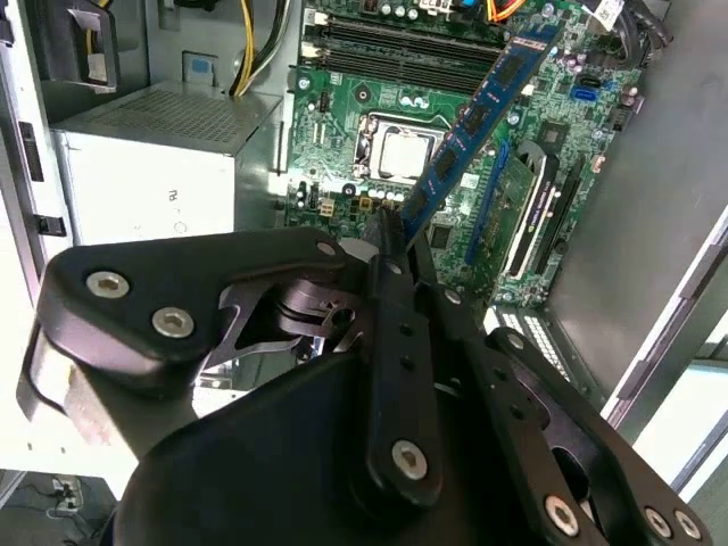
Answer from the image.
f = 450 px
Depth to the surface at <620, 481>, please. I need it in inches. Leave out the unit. 3.6
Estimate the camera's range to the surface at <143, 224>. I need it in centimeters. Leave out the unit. 22.5
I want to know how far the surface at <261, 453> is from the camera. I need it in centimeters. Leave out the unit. 6.5
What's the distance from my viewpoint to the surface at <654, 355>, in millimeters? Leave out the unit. 253
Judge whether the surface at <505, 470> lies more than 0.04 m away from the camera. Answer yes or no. Yes
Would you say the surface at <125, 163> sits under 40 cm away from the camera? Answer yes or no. Yes
